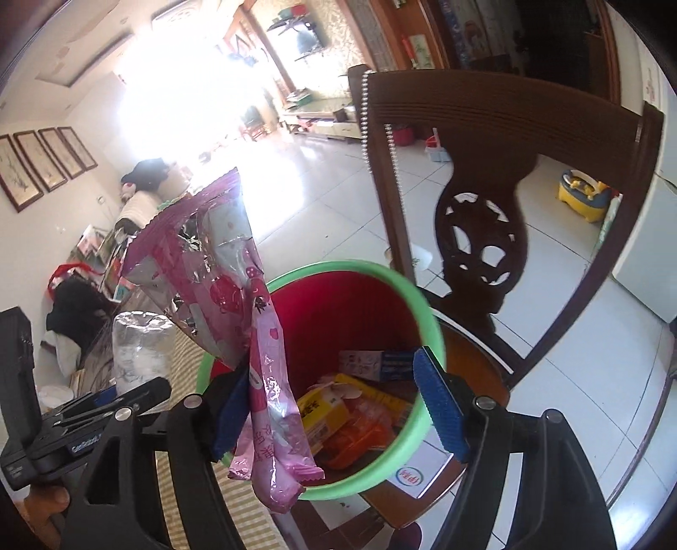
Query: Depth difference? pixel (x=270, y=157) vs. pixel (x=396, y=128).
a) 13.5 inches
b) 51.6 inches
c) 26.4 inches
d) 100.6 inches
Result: b)
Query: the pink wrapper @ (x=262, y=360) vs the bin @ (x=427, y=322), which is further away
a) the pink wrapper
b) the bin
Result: b)
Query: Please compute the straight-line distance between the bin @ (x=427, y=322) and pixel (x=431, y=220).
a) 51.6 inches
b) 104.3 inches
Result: a)
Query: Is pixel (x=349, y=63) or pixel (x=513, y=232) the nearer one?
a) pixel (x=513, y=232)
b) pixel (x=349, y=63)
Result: a)
